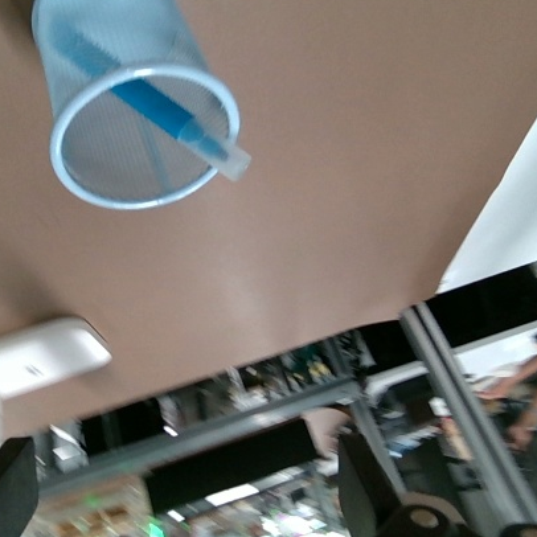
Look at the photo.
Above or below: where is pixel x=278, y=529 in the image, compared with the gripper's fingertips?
Below
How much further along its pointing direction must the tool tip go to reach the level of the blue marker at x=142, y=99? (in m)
0.101
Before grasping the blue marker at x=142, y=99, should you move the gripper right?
Nope
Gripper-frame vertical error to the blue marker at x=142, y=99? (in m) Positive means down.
-0.126
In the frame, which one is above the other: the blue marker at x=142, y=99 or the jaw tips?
The blue marker at x=142, y=99
